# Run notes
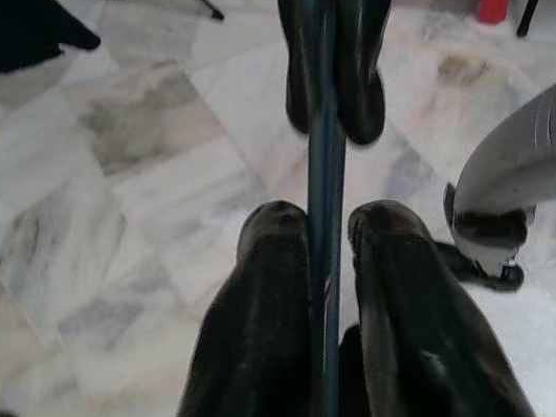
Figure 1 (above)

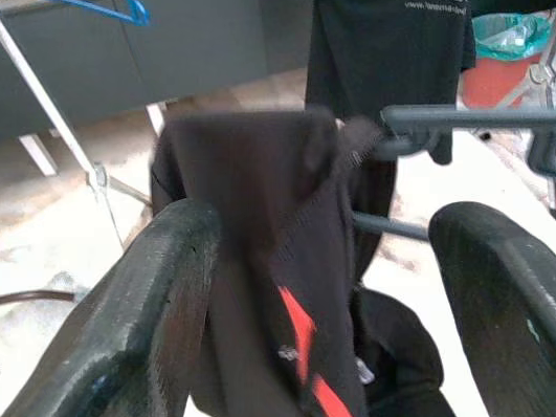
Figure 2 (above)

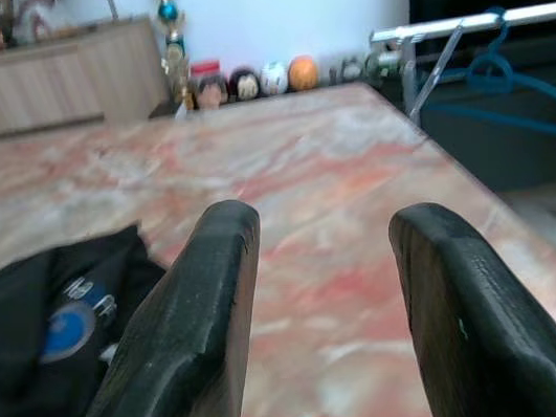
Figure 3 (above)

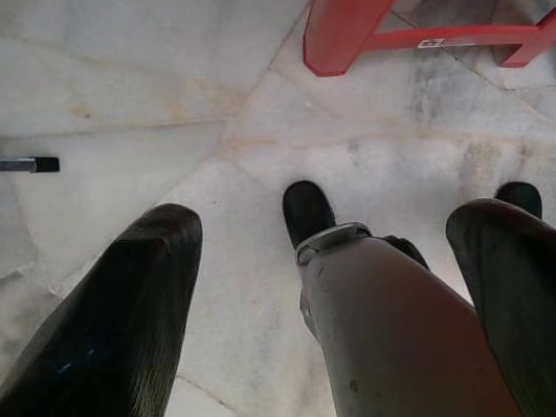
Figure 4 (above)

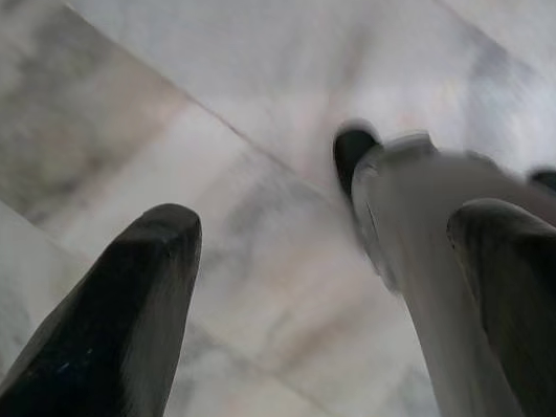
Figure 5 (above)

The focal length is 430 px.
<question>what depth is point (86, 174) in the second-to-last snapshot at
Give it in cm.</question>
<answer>Around 65.3 centimeters.</answer>
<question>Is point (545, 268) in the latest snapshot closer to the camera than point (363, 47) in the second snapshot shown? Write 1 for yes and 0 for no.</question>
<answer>1</answer>
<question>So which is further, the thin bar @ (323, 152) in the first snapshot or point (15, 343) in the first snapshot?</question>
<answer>Point (15, 343) in the first snapshot.</answer>
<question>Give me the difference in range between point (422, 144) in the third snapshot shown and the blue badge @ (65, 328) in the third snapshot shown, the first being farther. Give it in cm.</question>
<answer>Around 27.5 centimeters.</answer>
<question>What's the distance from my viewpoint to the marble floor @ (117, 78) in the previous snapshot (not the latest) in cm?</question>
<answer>Around 63.9 centimeters.</answer>
